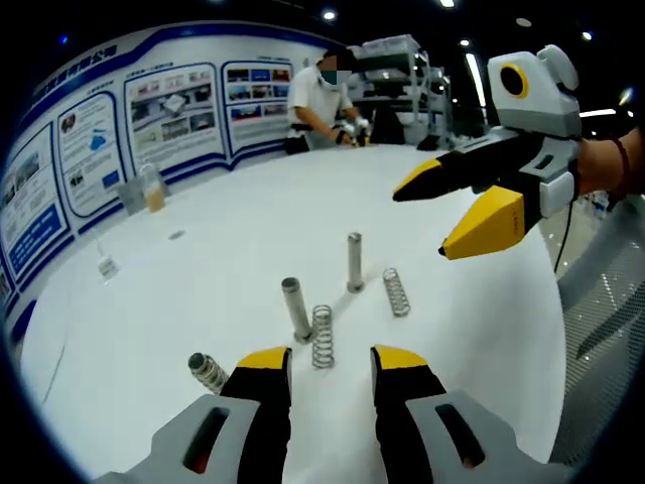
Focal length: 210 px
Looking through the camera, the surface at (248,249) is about 29 cm away.
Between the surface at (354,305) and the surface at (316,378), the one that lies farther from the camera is the surface at (354,305).
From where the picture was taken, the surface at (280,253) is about 27 cm away.
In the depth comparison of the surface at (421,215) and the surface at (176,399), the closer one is the surface at (176,399).
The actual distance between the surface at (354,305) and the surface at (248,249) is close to 18 cm.
